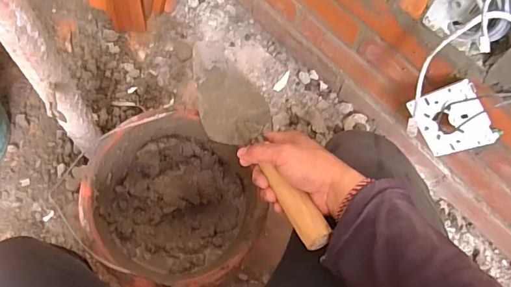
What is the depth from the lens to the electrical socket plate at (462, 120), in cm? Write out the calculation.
Opposite edges: (421, 134), (484, 109)
Actual size parallel to the image plane ≈ 9.1 cm
Apparent size = √((484 - 421)² + (134 - 109)²) = 68 px
Focal length ≈ 420 px
Depth = focal length · actual size / apparent size = 420 · 9.1 / 68 = 56.2 cm
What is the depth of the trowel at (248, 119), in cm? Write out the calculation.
Opposite edges: (191, 58), (328, 239)
Actual size parallel to the image plane ≈ 27.0 cm
Apparent size = √((328 - 191)² + (239 - 58)²) = 227 px
Depth = focal length · actual size / apparent size = 420 · 27.0 / 227 = 50.0 cm
